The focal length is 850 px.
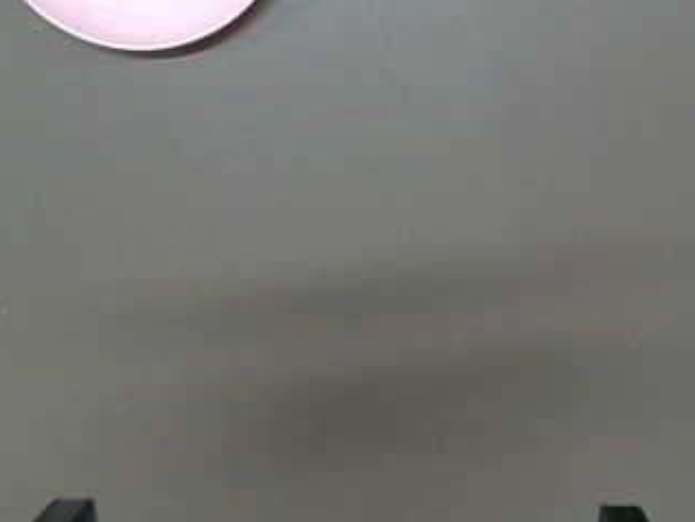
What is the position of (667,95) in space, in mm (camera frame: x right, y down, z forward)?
(213, -110, 547)

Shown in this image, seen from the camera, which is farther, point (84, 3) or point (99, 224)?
point (99, 224)

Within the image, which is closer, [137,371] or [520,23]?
[520,23]

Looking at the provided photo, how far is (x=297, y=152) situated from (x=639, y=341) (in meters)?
0.268

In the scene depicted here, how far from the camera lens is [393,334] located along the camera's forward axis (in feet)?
1.932

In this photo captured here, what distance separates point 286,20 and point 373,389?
257 mm

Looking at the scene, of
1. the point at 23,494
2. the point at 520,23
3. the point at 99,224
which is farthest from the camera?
the point at 23,494

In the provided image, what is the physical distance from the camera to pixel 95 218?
584 millimetres

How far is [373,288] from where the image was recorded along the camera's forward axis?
58.3 cm

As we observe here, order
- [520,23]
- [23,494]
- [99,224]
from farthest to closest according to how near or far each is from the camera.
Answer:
1. [23,494]
2. [99,224]
3. [520,23]

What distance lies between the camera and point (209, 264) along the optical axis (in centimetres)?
58.6

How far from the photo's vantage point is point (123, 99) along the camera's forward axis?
22.30 inches

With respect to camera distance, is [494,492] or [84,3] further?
[494,492]

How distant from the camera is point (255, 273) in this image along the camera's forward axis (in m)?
0.586

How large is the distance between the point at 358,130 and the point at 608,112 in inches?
6.58

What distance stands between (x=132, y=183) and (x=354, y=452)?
24.0 centimetres

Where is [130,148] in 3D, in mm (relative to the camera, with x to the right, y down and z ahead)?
(-144, -76, 573)

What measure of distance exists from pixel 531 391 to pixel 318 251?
0.177 m

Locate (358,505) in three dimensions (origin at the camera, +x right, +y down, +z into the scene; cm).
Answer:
(0.9, 17.2, 61.5)

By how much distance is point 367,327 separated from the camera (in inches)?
23.18

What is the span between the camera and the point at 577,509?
607 mm

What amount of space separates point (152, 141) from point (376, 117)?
0.150 metres

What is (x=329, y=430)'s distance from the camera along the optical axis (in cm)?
60.5
